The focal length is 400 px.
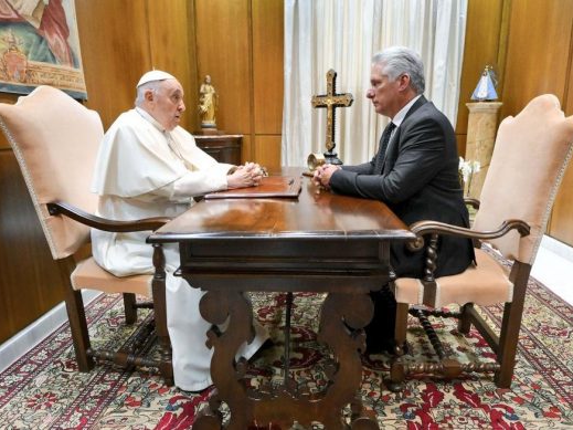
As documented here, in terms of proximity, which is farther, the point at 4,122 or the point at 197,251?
the point at 4,122

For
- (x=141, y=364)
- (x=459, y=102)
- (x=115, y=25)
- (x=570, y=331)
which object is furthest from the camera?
(x=459, y=102)

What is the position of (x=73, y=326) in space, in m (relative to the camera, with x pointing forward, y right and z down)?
(1.85, -0.98, 0.51)

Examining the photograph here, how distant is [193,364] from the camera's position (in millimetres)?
1754

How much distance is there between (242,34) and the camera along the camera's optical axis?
472 cm

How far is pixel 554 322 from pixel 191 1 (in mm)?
4690

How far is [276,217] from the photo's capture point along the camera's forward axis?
50.6 inches

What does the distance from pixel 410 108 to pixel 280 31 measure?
3390 millimetres

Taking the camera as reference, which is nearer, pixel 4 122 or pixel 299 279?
pixel 299 279

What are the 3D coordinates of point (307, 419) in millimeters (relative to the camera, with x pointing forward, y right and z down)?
(1368, 71, 691)

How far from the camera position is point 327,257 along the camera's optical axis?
1164 mm

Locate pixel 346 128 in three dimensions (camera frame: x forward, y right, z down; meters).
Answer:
(4.78, 0.70, -1.02)

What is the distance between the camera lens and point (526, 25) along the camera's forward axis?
4.26 m

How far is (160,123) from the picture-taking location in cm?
196

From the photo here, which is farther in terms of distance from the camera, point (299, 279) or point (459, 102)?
point (459, 102)

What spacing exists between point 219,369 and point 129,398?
66cm

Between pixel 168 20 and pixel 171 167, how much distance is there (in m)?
3.12

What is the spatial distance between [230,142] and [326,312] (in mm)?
3575

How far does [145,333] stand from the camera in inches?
83.6

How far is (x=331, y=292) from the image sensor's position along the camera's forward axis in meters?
1.21

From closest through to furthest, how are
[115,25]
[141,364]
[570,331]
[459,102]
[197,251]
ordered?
[197,251], [141,364], [570,331], [115,25], [459,102]

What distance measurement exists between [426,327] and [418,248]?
2.52 feet

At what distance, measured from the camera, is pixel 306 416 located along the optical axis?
4.49ft
